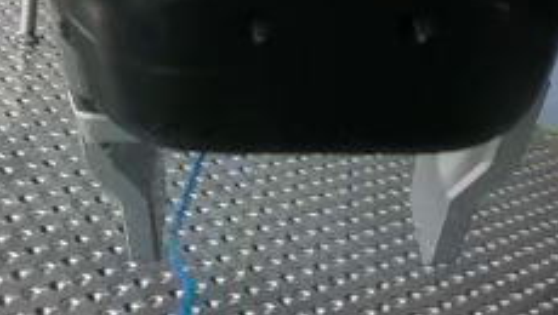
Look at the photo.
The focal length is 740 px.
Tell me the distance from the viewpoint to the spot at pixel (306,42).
approximately 81 millimeters
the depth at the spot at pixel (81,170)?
approximately 465 millimeters
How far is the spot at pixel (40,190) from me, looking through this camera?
approximately 436 millimeters
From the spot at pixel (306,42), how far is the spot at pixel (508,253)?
approximately 480 millimeters
